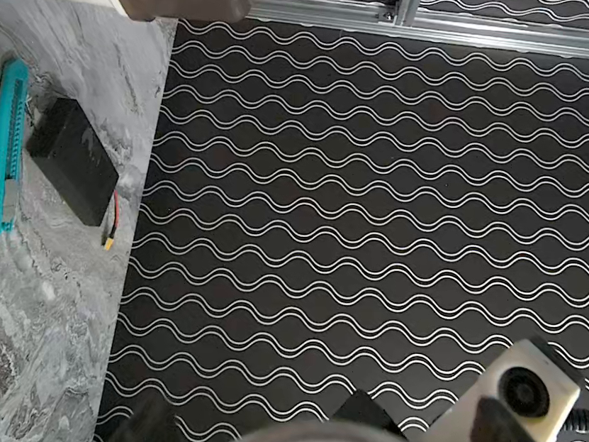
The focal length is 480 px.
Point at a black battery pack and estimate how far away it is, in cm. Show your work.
Position in the image: (69, 153)
Edge pixels: (51, 183), (102, 144)
Span in pixels = sqrt((102 - 51)^2 + (183 - 144)^2) = 64 px
True span: about 6.9 cm
Depth = focal length * true span / span in pixels = 480 * 6.9 / 64 = 51.8 cm
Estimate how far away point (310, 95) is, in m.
0.849
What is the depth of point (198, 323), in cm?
74.8
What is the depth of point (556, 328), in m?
0.741
